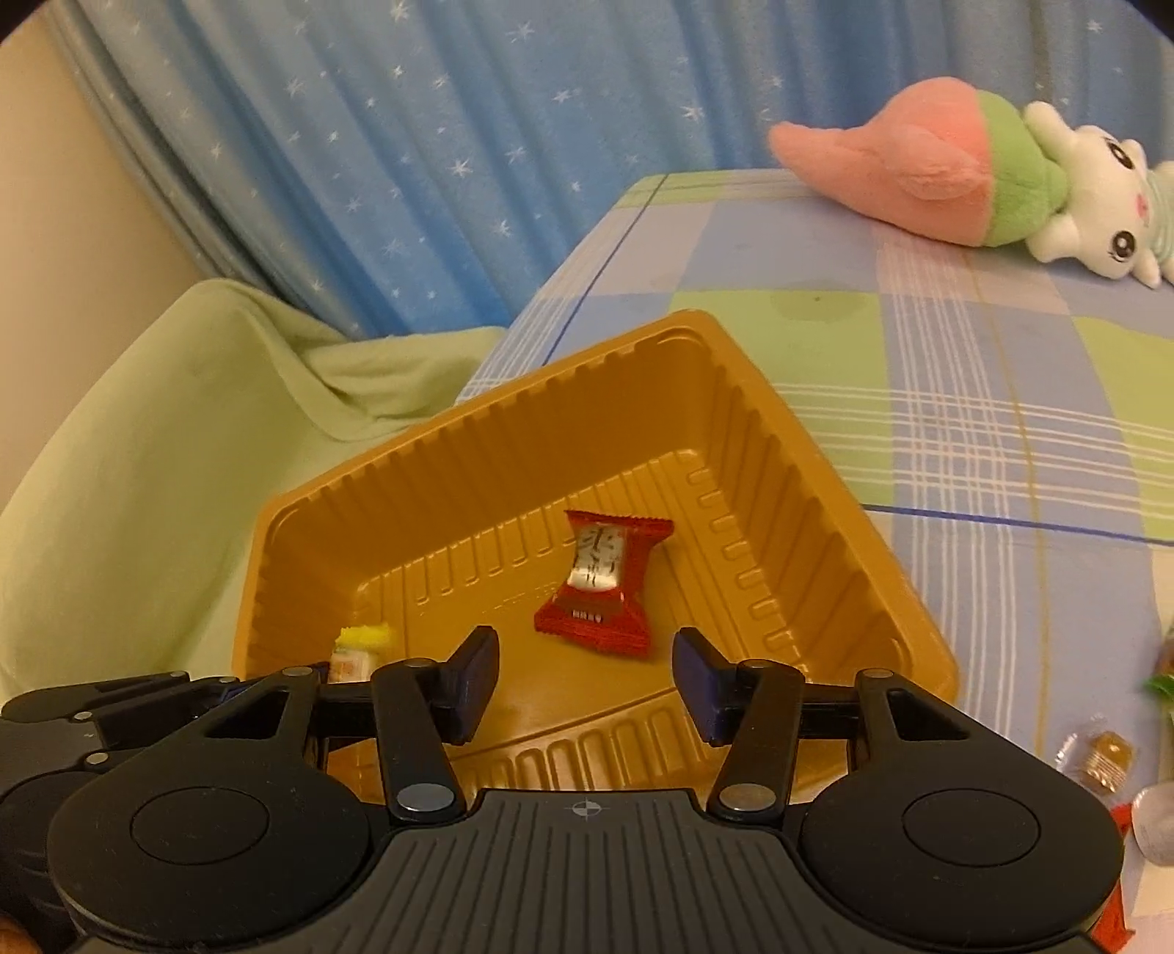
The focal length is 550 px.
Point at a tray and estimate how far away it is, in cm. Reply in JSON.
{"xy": [442, 531], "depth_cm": 29.9}
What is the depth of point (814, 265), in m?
0.352
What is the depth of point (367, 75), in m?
0.575
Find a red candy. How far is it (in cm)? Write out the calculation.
Position in the image: (596, 610)
Endpoints: (589, 647), (614, 516)
Size in pixels = sqrt((614 - 589)**2 + (647 - 516)**2) = 133 px
Actual size ~ 5.7 cm
Distance from the camera = focal length * actual size / size in pixels = 550 * 5.7 / 133 = 23.6 cm
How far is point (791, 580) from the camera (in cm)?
20.5
